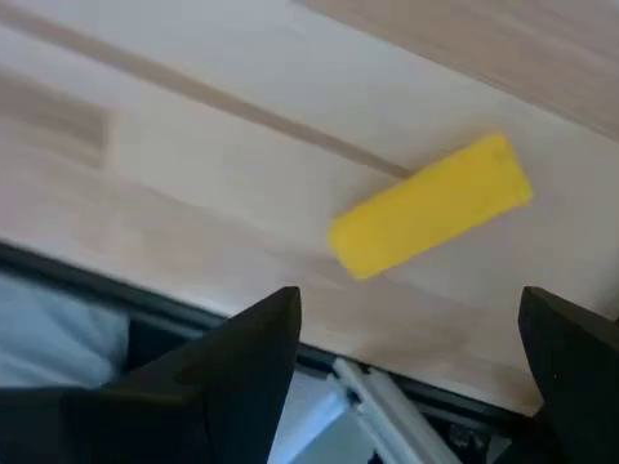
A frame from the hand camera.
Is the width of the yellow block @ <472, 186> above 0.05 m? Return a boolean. False
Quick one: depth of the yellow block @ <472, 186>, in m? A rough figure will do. 0.16
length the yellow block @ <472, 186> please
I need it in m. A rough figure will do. 0.08
